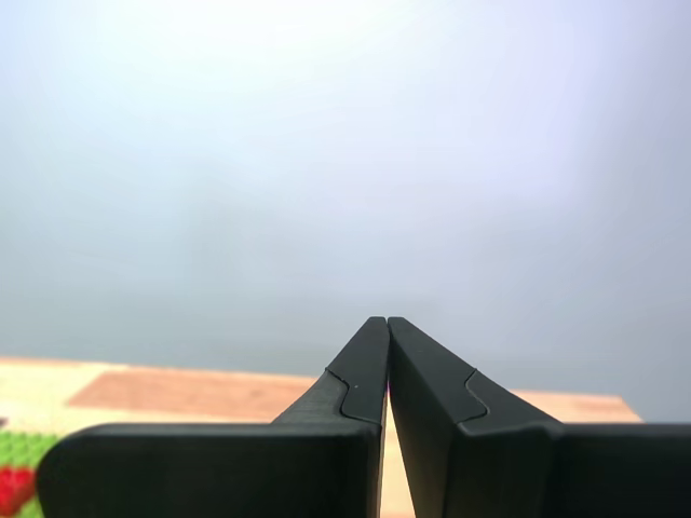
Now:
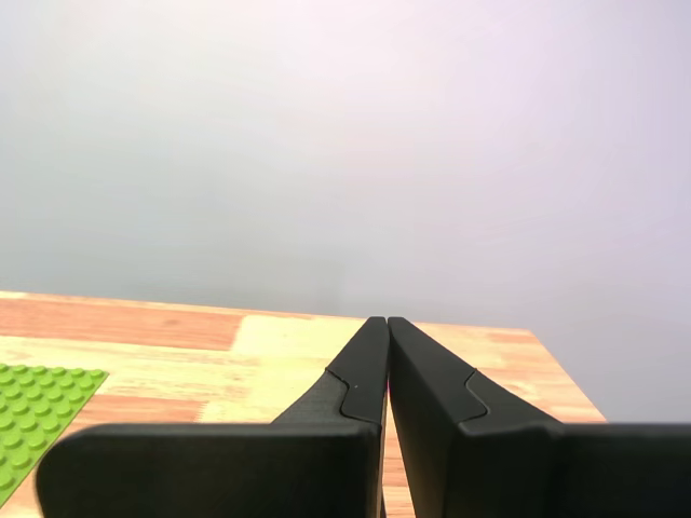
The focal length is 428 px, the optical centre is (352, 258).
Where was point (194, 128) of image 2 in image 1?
[267, 198]
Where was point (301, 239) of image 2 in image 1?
[369, 296]
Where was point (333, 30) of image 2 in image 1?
[392, 100]
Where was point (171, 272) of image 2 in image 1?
[246, 332]
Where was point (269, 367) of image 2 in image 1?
hidden
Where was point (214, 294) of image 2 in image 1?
[286, 352]
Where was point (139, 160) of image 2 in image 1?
[218, 229]
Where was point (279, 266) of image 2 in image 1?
[348, 323]
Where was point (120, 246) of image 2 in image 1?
[201, 309]
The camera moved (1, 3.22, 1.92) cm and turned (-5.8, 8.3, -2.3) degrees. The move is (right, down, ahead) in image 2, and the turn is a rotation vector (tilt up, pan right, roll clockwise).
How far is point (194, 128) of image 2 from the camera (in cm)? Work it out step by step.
Match in image 1: (267, 198)
Lens distortion: small
Without the rotation = (267, 198) rotated by (5.8, -8.3, 2.3) degrees = (201, 145)
Disparity in y = 145 − 128 = 17 px
Pixels from centre = 145 − 258 = -113 px
Depth = (focal length × move down − pixels from centre × move ahead) ÷ disparity = (428 × 3.22 − (-113) × 1.92) ÷ 17 = (1378.16 − (-216.96)) ÷ 17 = 1595.12 ÷ 17 = 93.8 cm
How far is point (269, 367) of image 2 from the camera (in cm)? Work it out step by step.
Match in image 1: hidden, so can't triangulate
Depth by eye ≈ 41.9 cm
